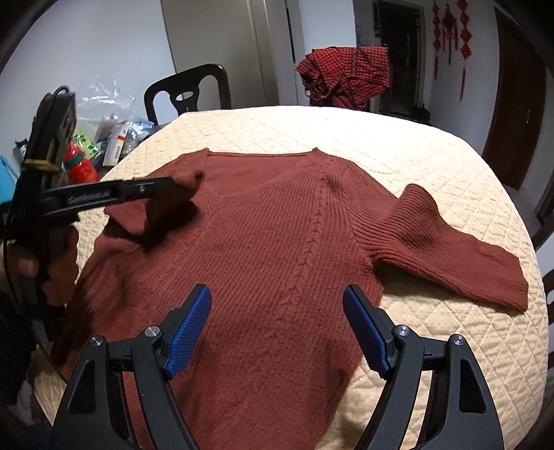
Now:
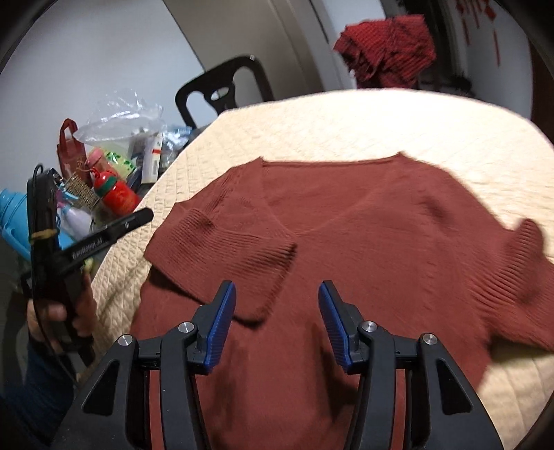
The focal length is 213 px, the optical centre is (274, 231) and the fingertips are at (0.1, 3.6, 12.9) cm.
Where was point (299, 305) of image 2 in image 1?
[216, 238]
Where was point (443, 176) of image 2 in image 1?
[346, 164]
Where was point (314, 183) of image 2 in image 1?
[244, 167]
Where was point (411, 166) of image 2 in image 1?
[321, 158]
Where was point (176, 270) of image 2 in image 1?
[128, 220]
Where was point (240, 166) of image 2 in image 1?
[189, 153]
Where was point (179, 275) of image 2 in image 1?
[130, 223]
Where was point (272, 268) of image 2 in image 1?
[200, 218]
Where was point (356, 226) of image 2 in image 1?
[268, 192]
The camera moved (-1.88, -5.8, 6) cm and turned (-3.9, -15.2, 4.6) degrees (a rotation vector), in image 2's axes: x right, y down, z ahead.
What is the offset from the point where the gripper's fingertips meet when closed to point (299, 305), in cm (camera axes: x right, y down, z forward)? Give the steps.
In image 1: (216, 238)
Lens distortion: small
With the camera's turn undone = (216, 238) rotated by (3.9, 15.2, -4.6) degrees = (274, 226)
Shift in y = 226 - 305 = -79 px
Pixels from centre = 226 - 231 = -5 px
Depth = (focal length * move down - pixels from centre * move ahead) / shift = (213 * (-5.8) - (-5) * 6) / (-79) = (-1235.4 - (-30)) / (-79) = -1205.4 / (-79) = 15.3 cm
Right of the camera ~ 1.9 cm
Down from the camera ~ 5.5 cm
From the fingertips = (right, down, depth) - fingertips = (1.9, 5.5, 15.3) - (0.1, 3.6, 12.9) = (1.8, 1.9, 2.4) cm
Is that point where the fingertips would close? no
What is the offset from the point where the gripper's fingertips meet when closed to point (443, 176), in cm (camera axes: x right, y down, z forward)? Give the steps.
In image 1: (346, 164)
Lens distortion: too large to triangulate
Depth ~ 15.6 cm
Right of the camera ~ 16.7 cm
Down from the camera ~ -5.5 cm
From the fingertips = (right, down, depth) - fingertips = (16.7, -5.5, 15.6) - (0.1, 3.6, 12.9) = (16.6, -9.1, 2.7) cm
Is that point where the fingertips would close? no
